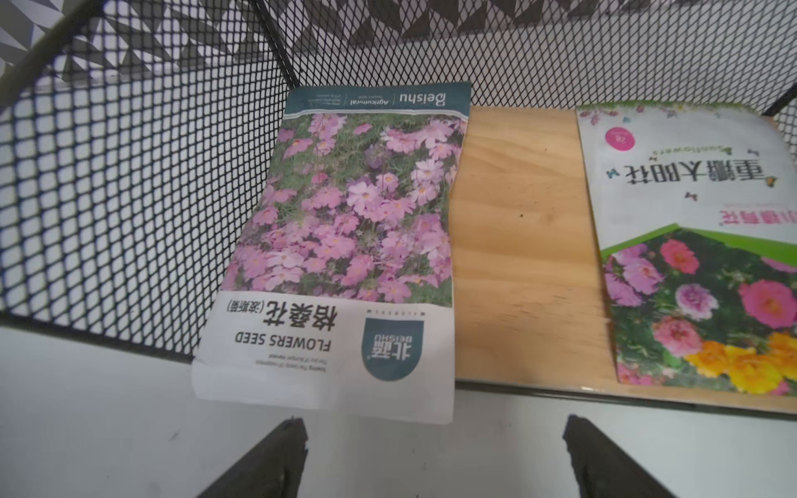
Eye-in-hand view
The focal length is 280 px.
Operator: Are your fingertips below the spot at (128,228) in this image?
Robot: Yes.
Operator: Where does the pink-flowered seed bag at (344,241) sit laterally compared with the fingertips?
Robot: It comes to 3.9 cm left.
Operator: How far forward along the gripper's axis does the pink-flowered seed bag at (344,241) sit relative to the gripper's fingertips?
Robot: The pink-flowered seed bag at (344,241) is 7.8 cm ahead.
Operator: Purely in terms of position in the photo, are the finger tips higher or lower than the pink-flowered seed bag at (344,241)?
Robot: In the photo, the finger tips appear lower than the pink-flowered seed bag at (344,241).
